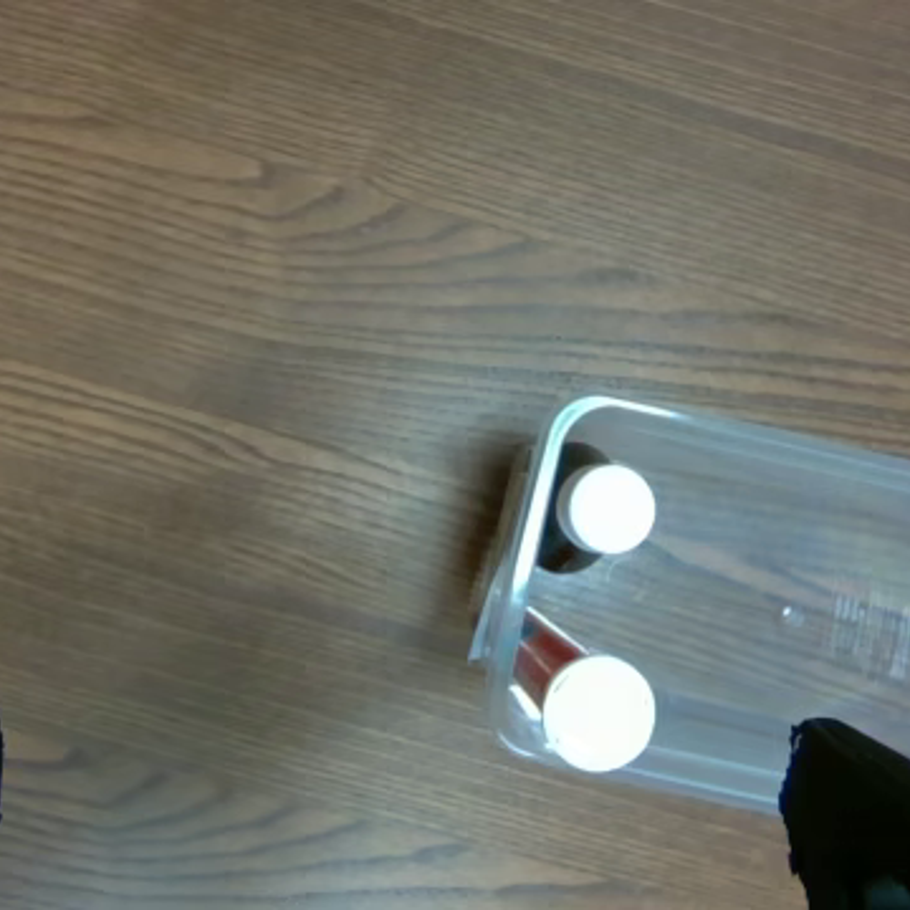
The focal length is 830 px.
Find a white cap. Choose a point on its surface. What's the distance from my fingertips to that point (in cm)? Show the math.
Where the fingertips would meet: at (381, 747), depth ≈ 9.5 cm
White cap: at (597, 709), depth ≈ 24.4 cm
Forward = object depth - fingertip depth = 24.4 - 9.5 = 14.9 cm
Right of the fingertips ≈ 6.3 cm
Down from the fingertips ≈ 4.1 cm
Distance = sqrt(forward^2 + right^2 + down^2) = sqrt(14.9^2 + 6.3^2 + 4.1^2) = 16.7 cm
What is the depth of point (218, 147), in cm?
38.7
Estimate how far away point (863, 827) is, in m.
0.080
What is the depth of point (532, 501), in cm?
29.2
